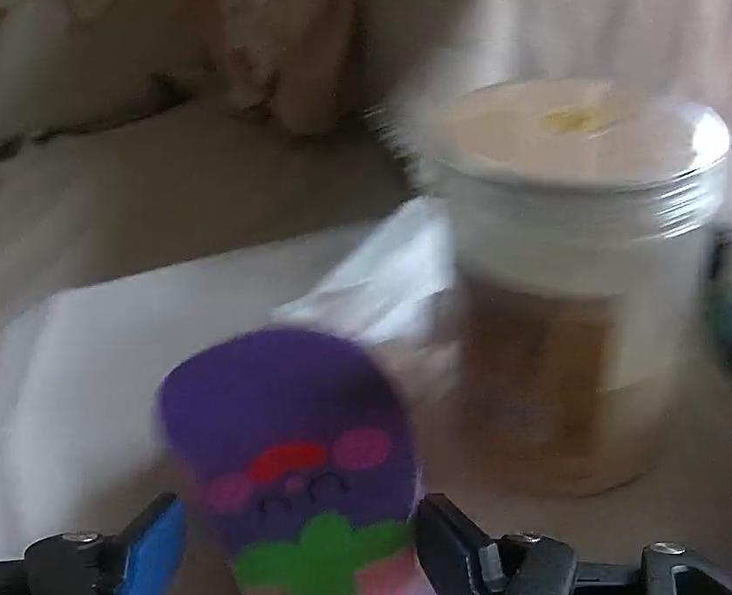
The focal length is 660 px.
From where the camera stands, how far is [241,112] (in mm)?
676

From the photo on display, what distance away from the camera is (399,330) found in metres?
0.214

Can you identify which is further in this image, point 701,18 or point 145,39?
point 145,39

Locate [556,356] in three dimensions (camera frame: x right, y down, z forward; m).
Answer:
(0.046, 0.014, 0.153)

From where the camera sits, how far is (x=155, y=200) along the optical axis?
0.544 meters

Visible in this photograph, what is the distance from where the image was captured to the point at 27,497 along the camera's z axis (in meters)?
0.206

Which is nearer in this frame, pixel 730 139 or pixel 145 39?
pixel 730 139

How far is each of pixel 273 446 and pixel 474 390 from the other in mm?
57

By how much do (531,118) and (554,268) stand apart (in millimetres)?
45

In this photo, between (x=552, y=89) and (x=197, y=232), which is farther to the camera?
(x=197, y=232)

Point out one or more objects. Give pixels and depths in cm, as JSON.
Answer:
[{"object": "purple soft toy", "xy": [294, 463], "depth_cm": 15.8}]

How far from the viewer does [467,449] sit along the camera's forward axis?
198 millimetres

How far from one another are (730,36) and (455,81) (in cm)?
17.0

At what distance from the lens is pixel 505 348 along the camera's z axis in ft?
0.526

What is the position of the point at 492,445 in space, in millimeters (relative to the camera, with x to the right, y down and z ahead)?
(37, 41, 181)

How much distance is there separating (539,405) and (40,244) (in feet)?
1.577

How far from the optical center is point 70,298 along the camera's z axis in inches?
12.27

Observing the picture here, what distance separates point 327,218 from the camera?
472 mm
